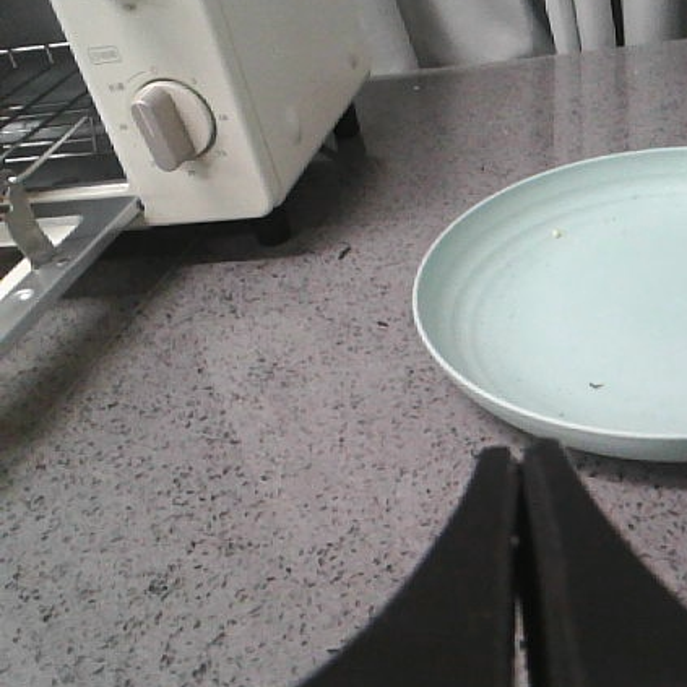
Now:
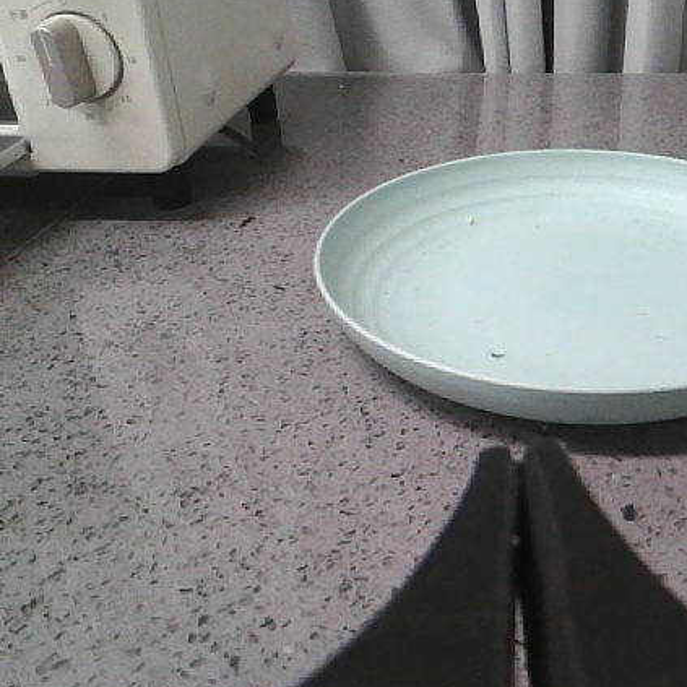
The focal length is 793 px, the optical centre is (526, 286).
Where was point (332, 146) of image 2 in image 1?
[414, 159]
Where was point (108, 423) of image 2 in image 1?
[245, 480]
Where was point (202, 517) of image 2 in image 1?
[339, 574]
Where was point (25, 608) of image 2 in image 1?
[195, 673]
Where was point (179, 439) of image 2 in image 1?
[310, 493]
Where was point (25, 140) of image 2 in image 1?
[136, 199]
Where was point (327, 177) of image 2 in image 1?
[413, 195]
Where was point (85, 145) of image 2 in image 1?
[190, 199]
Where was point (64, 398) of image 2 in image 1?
[203, 457]
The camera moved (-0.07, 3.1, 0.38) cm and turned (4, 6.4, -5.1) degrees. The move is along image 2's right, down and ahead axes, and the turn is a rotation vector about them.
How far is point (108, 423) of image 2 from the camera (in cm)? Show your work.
Same point in image 1: (245, 480)
Lens distortion: small
Without the rotation = (245, 480) rotated by (-4, -6.4, 5.1) degrees = (114, 519)
Shift in y = 519 − 423 = 96 px
Pixels from centre = 519 − 286 = 233 px
Depth = (focal length × move down − pixels from centre × move ahead) / shift = (793 × 3.1 − 233 × 0.38) / 96 = (2458.3 − 88.54) / 96 = 2369.76 / 96 = 24.7 cm
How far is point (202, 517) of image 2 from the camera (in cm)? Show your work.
Same point in image 1: (339, 574)
Lens distortion: small
Without the rotation = (339, 574) rotated by (-4, -6.4, 5.1) degrees = (206, 627)
Shift in y = 627 − 517 = 110 px
Pixels from centre = 627 − 286 = 341 px
Depth = (focal length × move down − pixels from centre × move ahead) / shift = (793 × 3.1 − 341 × 0.38) / 110 = (2458.3 − 129.58) / 110 = 2328.72 / 110 = 21.2 cm
